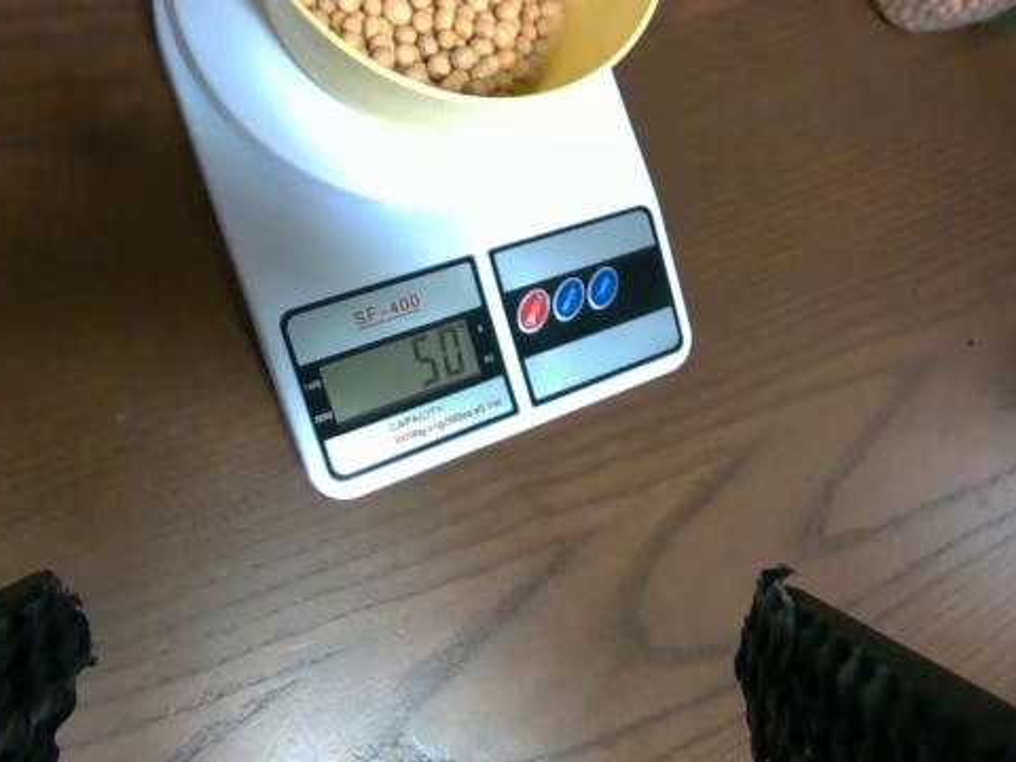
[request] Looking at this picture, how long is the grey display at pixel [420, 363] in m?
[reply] Best guess, 0.050 meters.
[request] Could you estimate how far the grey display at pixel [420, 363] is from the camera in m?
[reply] I'd say 0.222 meters.
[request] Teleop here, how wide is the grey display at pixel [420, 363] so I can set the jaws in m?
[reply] I'd say 0.018 meters.
